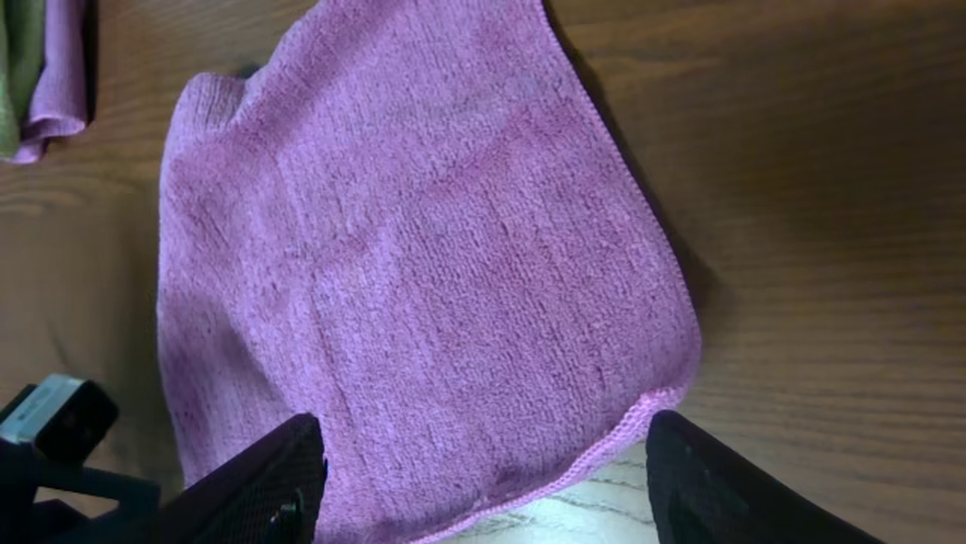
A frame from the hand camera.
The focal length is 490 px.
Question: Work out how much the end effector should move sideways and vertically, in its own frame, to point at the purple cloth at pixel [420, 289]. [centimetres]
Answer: It's 2.8 cm left and 3.2 cm down.

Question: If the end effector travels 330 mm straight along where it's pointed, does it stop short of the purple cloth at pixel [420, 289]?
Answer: no

